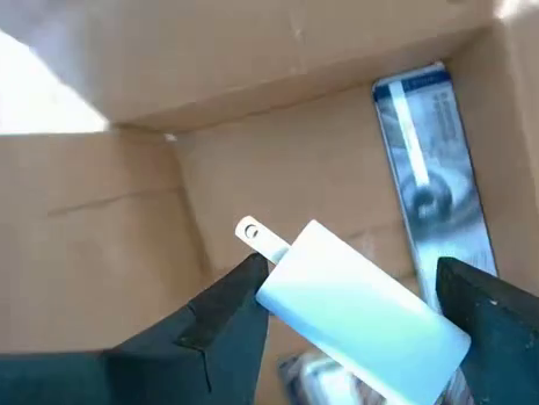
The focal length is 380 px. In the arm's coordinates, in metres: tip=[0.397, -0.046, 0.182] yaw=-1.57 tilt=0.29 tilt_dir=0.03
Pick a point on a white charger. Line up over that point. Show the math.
White charger: pixel (361, 308)
Going straight down, the gripper lands at: (360, 274)
Error right in the picture: about -0.002 m
Error up in the picture: about -0.002 m
Picture right, in the arm's axes = (cos(yaw), sin(yaw)) = (cos(-1.57), sin(-1.57)) = (0.001, -1.000)
Picture up, in the arm's axes = (-sin(yaw), cos(yaw)) = (1.000, 0.001)
Move = error right * picture right + error up * picture up = -0.002 * (0.001, -1.000) + (-0.002) * (1.000, 0.001) = (-0.002, 0.002) m
Goal = tip + move = (0.397, -0.046) + (-0.002, 0.002) = (0.395, -0.044) m
Distance to move = sqrt((-0.002)^2 + 0.002^2) = 0.003 m
Lined up to begin with (within 0.02 m)? 0.003 < 0.02, so yes
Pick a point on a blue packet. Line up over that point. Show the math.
Blue packet: pixel (430, 174)
Going straight down, the gripper lands at: (360, 274)
Error right in the picture: about 0.066 m
Error up in the picture: about 0.034 m
Picture right, in the arm's axes = (cos(yaw), sin(yaw)) = (cos(-1.57), sin(-1.57)) = (0.001, -1.000)
Picture up, in the arm's axes = (-sin(yaw), cos(yaw)) = (1.000, 0.001)
Move = error right * picture right + error up * picture up = 0.066 * (0.001, -1.000) + 0.034 * (1.000, 0.001) = (0.034, -0.066) m
Goal = tip + move = (0.397, -0.046) + (0.034, -0.066) = (0.431, -0.112) m
Distance to move = sqrt(0.034^2 + (-0.066)^2) = 0.074 m
Lined up to begin with (within 0.02 m)? 0.074 >= 0.02, so no
